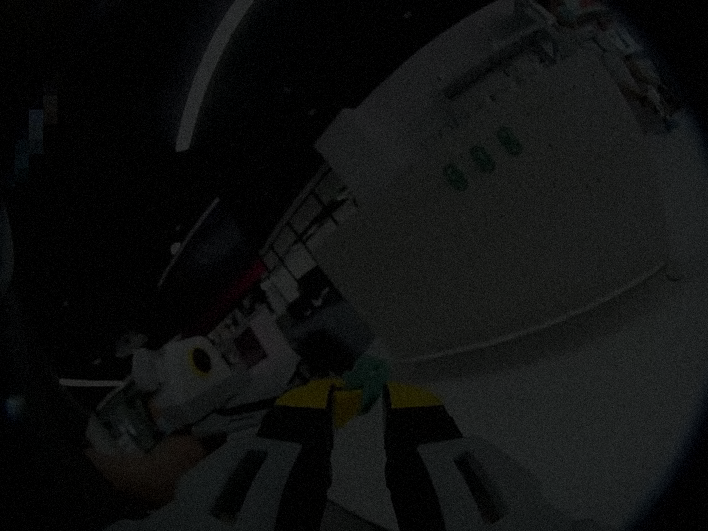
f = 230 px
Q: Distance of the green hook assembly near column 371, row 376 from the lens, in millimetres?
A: Maybe 139 mm.
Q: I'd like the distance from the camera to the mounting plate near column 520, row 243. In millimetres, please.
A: 299 mm.
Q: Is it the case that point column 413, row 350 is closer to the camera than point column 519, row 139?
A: no
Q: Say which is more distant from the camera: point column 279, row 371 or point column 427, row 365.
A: That's point column 279, row 371.
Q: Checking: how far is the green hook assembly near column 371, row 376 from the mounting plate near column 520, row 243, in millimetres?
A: 312 mm or so.
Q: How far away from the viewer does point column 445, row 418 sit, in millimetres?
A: Approximately 73 mm.
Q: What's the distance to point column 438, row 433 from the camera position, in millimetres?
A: About 64 mm.
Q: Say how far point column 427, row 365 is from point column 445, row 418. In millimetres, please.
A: Roughly 478 mm in a straight line.
